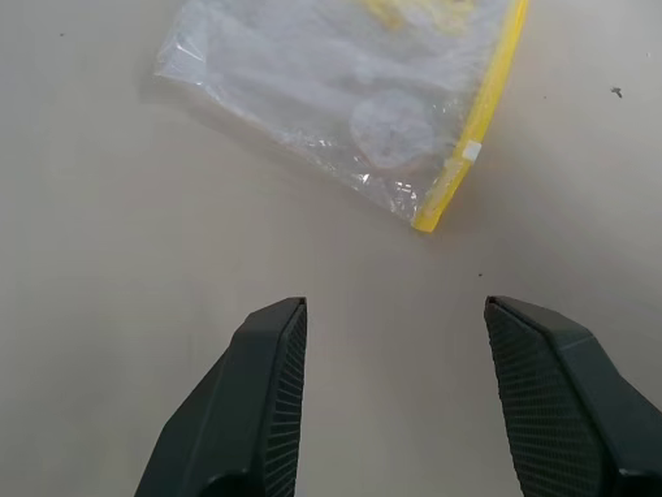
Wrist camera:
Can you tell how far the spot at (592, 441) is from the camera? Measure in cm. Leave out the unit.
5.8

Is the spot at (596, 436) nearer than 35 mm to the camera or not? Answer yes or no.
no

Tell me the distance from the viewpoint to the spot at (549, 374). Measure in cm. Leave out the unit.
7.0

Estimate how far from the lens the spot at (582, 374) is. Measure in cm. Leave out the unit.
6.6

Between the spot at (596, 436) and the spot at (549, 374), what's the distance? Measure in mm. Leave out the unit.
13

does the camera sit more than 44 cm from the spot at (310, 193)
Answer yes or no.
no

